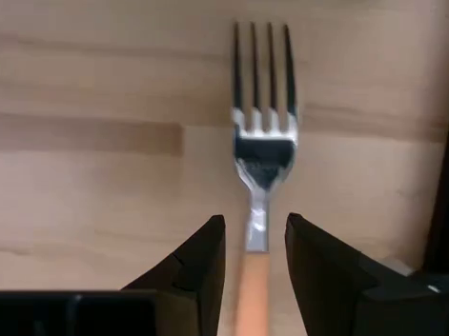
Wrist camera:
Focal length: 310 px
How far across, left or right, is the fork from the jaws? In centimetres, please. Positive means right.
0.3
Measured only along the gripper's pointing direction, how far away from the fingertips is the fork? In centimetres, please.
2.1
What's the depth of the orange handle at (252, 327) in this frame? In centimetres, please.
14.3
Give the up/down error between the gripper's forward axis and the orange handle, measured in the wrist camera view. In centimetres, please. Positive means up.
-6.2
